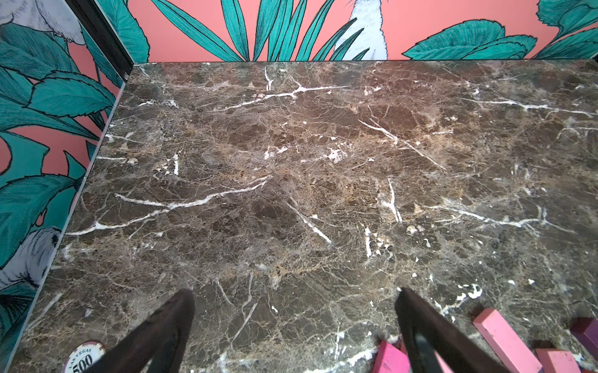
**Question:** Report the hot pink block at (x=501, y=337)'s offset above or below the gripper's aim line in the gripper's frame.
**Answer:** Shift 175 mm down.

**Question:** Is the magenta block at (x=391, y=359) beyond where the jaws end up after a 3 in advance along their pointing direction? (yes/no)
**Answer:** no

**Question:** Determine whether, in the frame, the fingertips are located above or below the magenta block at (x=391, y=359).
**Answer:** The fingertips appear above the magenta block at (x=391, y=359) in the frame.

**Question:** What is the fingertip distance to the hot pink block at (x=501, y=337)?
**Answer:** 308 mm in a straight line.

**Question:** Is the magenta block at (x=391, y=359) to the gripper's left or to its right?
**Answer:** Right!

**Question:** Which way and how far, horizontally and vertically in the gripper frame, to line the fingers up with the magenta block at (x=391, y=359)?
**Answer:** Go 106 mm right and 179 mm down.

